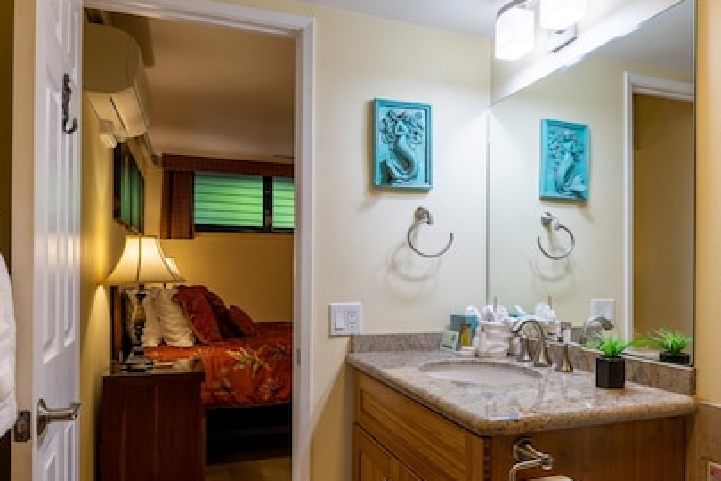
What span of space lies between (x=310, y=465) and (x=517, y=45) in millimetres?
1705

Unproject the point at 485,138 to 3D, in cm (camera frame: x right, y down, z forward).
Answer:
(53, -43, 223)

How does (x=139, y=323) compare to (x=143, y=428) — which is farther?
(x=139, y=323)

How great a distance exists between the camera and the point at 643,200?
1.53 m

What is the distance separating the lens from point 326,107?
6.75 ft

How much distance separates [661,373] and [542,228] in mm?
762

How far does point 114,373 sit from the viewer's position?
2.92 meters

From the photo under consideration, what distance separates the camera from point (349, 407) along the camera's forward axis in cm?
203

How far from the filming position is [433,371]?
1820mm

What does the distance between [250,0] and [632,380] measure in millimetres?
1811

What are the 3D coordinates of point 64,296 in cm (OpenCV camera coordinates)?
(-79, 16, 151)

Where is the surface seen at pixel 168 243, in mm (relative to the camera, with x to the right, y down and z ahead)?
(-1801, 39, 5229)

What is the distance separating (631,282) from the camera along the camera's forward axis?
155cm

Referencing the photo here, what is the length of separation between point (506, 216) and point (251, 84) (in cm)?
200

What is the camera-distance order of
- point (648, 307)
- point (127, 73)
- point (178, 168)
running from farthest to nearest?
point (178, 168), point (127, 73), point (648, 307)

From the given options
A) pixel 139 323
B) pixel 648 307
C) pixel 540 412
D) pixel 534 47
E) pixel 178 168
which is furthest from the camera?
pixel 178 168

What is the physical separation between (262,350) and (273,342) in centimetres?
24

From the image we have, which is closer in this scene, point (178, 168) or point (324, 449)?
point (324, 449)

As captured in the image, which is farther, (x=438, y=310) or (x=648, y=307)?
(x=438, y=310)

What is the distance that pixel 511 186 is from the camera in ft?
6.95

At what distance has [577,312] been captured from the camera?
5.86 feet

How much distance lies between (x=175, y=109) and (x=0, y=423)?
344cm

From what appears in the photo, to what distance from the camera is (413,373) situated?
1623 millimetres
